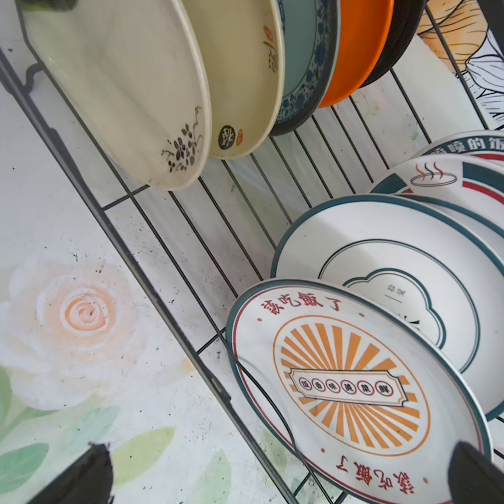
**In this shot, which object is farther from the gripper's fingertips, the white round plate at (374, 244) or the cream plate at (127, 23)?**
cream plate

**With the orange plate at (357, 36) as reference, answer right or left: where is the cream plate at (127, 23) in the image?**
left

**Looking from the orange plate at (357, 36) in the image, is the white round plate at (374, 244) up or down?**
down

